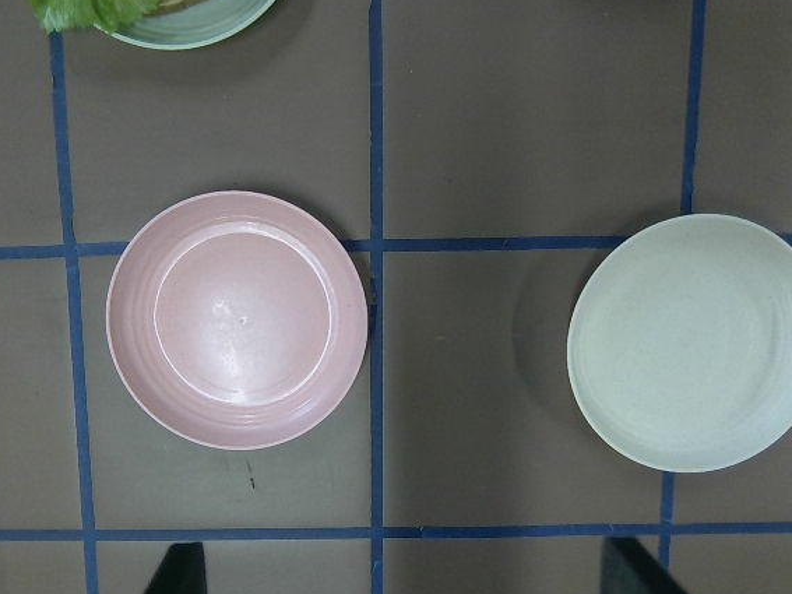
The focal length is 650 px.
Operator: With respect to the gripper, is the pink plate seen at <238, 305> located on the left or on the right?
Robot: left
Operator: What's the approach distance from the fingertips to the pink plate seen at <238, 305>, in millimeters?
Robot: 365 mm
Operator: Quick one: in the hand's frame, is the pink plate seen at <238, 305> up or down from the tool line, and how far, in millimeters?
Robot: up: 29 mm
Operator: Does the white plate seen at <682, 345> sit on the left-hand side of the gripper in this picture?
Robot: no
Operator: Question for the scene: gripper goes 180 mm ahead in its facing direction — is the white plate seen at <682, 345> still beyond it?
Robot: yes
